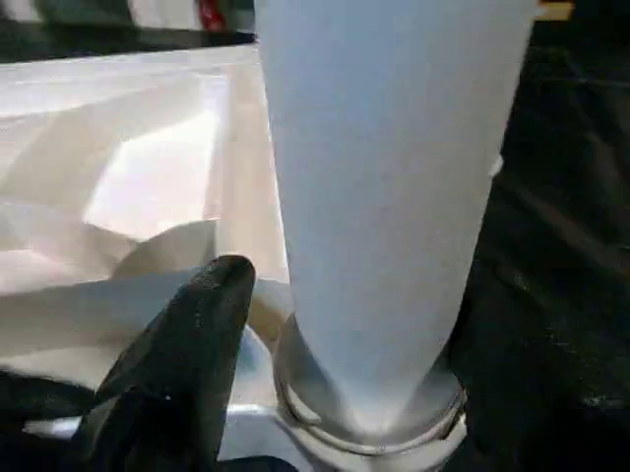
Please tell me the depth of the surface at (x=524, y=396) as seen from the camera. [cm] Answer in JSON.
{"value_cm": 6.8}
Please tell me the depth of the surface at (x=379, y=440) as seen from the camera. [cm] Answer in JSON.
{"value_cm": 9.1}
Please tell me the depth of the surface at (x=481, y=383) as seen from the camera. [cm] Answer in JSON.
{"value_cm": 7.6}
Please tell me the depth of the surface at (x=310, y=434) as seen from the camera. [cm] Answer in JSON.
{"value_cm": 9.4}
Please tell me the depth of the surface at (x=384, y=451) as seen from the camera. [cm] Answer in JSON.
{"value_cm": 9.2}
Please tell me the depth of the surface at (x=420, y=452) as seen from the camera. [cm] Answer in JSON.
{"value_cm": 9.4}
